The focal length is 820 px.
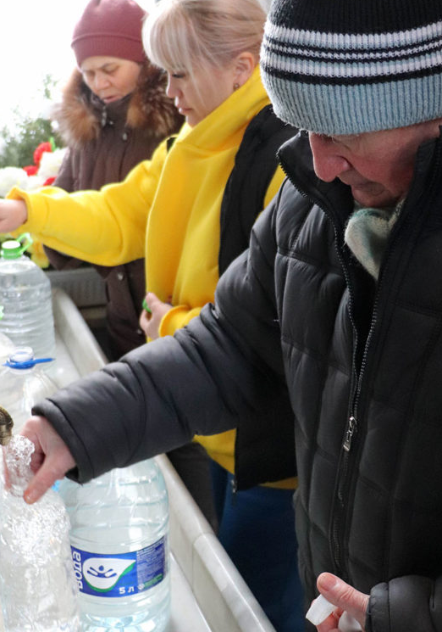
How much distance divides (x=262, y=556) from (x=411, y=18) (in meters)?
1.19

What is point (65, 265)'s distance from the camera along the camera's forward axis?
250 cm

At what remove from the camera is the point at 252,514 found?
168cm

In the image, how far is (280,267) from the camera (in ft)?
3.81

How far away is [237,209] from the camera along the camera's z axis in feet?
5.31

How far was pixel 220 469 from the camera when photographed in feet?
6.18

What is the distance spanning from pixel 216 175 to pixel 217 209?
83mm

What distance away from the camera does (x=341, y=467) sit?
1.05 m

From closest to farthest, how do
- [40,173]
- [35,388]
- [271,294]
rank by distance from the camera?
[271,294], [35,388], [40,173]

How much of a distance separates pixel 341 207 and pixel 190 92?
80cm

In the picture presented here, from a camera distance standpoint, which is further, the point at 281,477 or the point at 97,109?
the point at 97,109

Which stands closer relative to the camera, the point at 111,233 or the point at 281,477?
the point at 281,477

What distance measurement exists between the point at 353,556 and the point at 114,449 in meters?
0.36

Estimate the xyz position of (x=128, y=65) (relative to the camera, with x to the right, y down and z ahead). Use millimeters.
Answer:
(-269, -725, 2377)

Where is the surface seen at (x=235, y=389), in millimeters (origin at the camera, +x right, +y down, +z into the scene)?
(23, 116, 1301)

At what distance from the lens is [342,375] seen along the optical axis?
1.04 metres

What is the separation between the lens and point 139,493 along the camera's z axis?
1359 mm

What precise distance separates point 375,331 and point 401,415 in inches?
4.0

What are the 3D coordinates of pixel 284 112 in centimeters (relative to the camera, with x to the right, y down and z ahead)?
(7, -23, 92)

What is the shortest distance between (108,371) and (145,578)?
307mm

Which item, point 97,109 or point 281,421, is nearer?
point 281,421

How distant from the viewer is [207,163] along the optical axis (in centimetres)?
173

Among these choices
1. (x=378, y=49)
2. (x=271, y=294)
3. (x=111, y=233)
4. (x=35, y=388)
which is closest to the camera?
(x=378, y=49)
